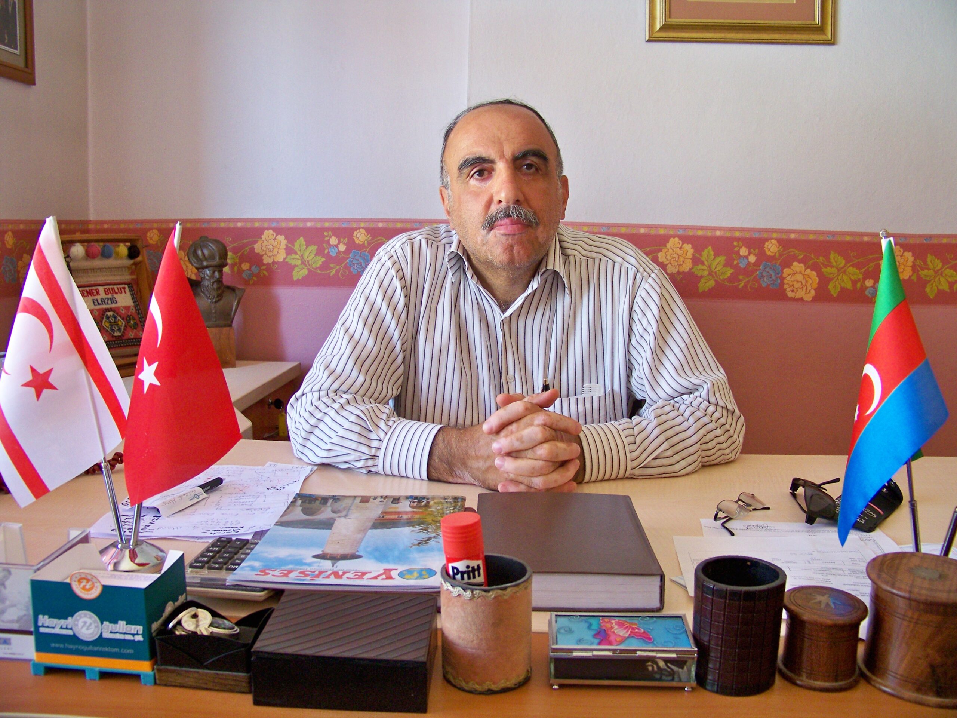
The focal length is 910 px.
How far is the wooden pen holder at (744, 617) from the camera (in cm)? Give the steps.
Endpoints: (740, 555), (736, 696)
Real span ~ 11.6 cm
Apparent span = sqrt((740 - 736)**2 + (696 - 555)**2) = 141 px
Depth = focal length * real span / apparent span = 910 * 11.6 / 141 = 74.9 cm
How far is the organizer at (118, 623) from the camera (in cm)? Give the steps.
Endpoints: (31, 598), (186, 598)
Real span ~ 13.1 cm
Apparent span = 186 - 31 = 155 px
Depth = focal length * real span / apparent span = 910 * 13.1 / 155 = 76.9 cm
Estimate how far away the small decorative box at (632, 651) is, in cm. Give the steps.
Endpoints: (549, 649), (697, 651)
Real span ~ 11.4 cm
Apparent span = sqrt((697 - 549)**2 + (651 - 649)**2) = 148 px
Depth = focal length * real span / apparent span = 910 * 11.4 / 148 = 70.1 cm
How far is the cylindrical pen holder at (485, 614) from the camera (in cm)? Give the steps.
Endpoints: (487, 554), (487, 693)
Real span ~ 10.6 cm
Apparent span = 693 - 554 = 139 px
Depth = focal length * real span / apparent span = 910 * 10.6 / 139 = 69.4 cm
